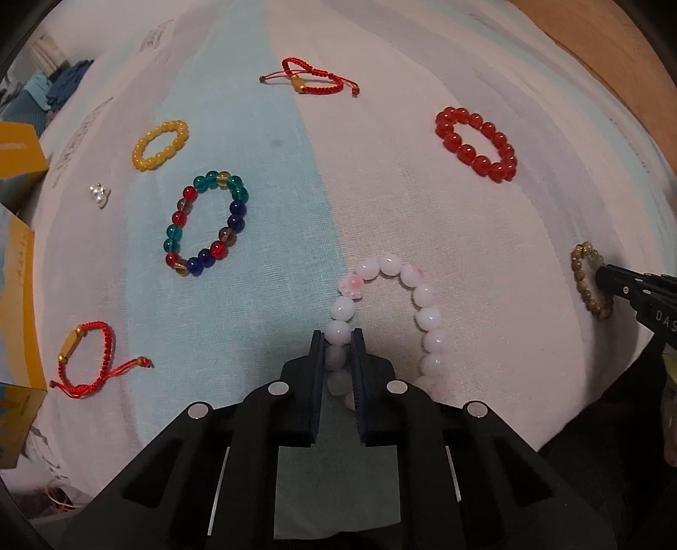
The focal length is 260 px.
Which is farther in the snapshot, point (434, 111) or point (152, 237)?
point (434, 111)

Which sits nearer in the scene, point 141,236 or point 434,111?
point 141,236

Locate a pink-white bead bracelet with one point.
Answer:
[425, 296]

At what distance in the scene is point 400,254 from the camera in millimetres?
118

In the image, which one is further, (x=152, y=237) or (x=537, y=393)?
(x=152, y=237)

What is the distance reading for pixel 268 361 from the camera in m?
0.10

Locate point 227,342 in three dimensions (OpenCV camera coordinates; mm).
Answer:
(-48, 28, 105)

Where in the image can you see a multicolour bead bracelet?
[207,222]

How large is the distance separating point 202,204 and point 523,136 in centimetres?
24.9

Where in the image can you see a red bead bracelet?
(476, 144)

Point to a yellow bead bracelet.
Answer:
(160, 144)

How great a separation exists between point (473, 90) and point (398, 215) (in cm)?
18.6

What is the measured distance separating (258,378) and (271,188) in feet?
0.31

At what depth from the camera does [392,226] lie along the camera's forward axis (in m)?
0.12

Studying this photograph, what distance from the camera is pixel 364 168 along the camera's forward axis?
0.13 meters

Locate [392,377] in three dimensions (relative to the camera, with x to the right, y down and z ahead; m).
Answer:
(0.018, 0.034, 0.083)

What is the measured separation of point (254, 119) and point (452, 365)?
7.41 inches

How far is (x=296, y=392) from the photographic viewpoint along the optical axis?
0.08m

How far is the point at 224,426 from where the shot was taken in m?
0.06

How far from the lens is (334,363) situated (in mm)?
104

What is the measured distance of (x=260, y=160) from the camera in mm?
136
